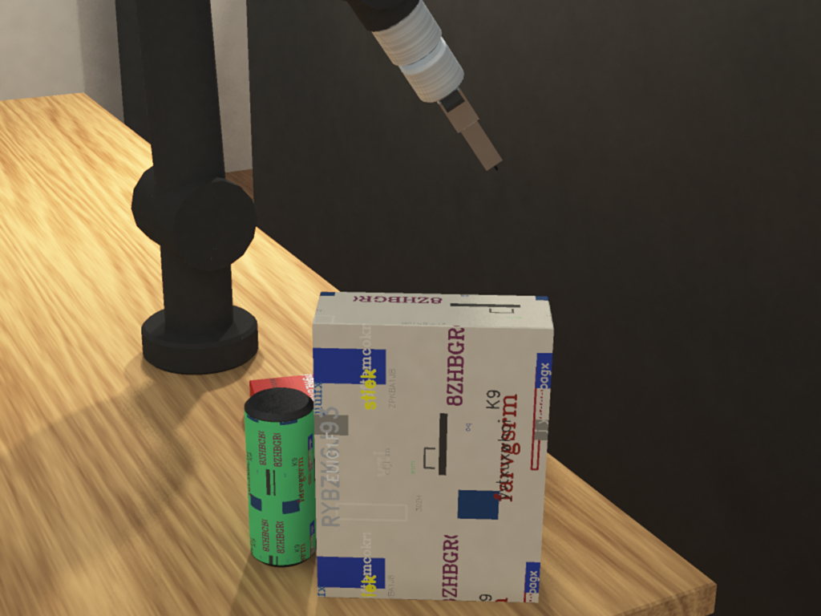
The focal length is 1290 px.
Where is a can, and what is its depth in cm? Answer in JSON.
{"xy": [281, 476], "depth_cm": 97.2}
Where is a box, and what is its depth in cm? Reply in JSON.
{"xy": [430, 444], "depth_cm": 91.8}
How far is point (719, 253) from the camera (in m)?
1.453
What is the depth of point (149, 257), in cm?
165.4
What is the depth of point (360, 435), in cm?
91.7
